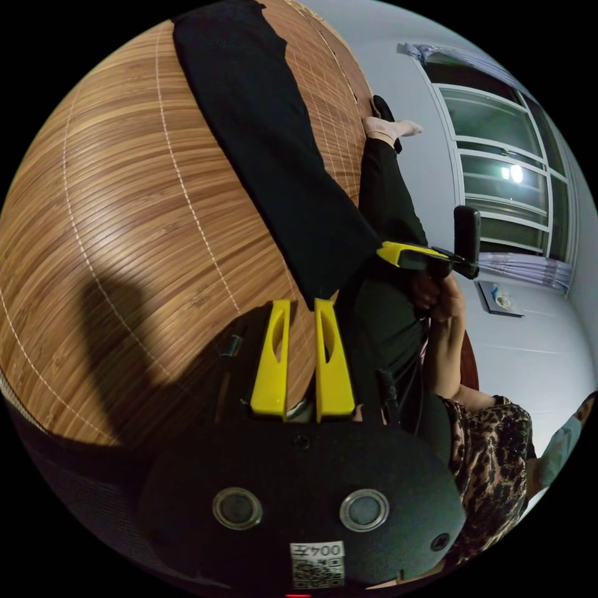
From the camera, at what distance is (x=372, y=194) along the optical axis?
33.1 cm

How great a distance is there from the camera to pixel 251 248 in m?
0.140

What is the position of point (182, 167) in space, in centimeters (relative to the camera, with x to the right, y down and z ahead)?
(-7.7, -8.9, 7.7)

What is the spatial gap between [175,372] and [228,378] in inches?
2.35

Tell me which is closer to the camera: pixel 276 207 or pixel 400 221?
pixel 276 207

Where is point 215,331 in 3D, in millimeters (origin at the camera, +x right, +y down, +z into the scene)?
(-64, 20, 121)

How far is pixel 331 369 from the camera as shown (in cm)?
7.6

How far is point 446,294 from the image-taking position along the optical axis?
202 mm

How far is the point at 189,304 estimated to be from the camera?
0.102 metres

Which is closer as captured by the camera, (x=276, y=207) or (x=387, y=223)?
(x=276, y=207)

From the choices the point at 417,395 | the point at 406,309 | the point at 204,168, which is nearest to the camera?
the point at 204,168

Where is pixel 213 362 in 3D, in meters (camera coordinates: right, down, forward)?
(-0.068, 0.045, 0.123)

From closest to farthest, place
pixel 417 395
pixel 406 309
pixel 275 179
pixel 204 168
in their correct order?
pixel 204 168, pixel 275 179, pixel 417 395, pixel 406 309

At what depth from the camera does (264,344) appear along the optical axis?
88 mm

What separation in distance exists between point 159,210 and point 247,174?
7.6cm

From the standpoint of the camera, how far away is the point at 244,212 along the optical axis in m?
0.127

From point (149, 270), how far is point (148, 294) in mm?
14

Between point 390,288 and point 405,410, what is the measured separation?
0.619 feet

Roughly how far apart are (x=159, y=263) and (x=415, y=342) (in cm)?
36.5

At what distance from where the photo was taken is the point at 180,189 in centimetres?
8.1

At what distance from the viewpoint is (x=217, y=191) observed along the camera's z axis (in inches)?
4.07

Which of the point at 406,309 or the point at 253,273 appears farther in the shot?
the point at 406,309

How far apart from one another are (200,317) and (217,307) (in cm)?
1.6
